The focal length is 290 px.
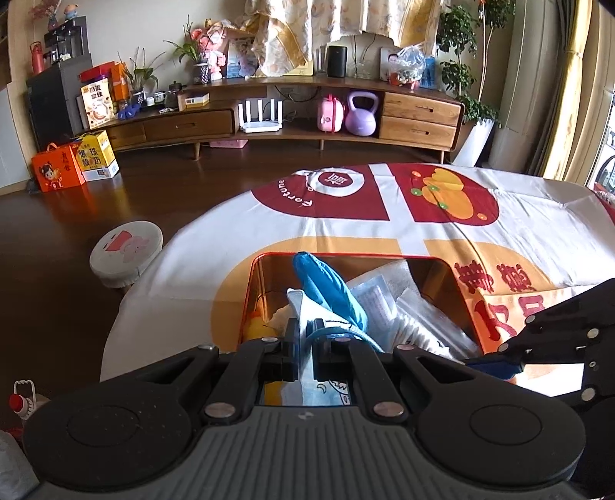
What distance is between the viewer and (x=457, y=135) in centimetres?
152.6

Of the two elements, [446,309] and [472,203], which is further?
[472,203]

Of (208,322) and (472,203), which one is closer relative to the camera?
(208,322)

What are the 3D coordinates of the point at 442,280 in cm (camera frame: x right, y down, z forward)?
(13.3, 2.3, 25.6)

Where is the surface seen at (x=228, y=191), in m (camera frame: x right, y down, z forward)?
(-0.396, -0.336, 1.429)

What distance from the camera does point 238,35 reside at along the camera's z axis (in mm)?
1363

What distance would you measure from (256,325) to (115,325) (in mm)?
184

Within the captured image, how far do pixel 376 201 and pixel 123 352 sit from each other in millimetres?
406

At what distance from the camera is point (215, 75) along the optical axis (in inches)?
59.01

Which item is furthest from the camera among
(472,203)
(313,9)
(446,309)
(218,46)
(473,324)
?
(218,46)

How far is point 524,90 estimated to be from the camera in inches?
47.69

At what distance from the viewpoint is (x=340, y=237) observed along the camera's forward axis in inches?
14.79

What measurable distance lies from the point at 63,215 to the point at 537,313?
6.655 feet

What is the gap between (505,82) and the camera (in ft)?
4.34

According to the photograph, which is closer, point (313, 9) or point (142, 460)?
point (142, 460)

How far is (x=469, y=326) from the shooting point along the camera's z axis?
0.20 m

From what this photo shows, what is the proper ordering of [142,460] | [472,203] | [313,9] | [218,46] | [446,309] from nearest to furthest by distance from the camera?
1. [142,460]
2. [446,309]
3. [472,203]
4. [313,9]
5. [218,46]

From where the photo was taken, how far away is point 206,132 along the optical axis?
1.53 metres

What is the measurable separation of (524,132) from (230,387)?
7.002 feet

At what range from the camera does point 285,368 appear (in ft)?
0.30

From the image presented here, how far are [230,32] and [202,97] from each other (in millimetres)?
480

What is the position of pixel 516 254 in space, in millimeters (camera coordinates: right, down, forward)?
(331, -3, 361)

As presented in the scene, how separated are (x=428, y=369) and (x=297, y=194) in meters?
0.40
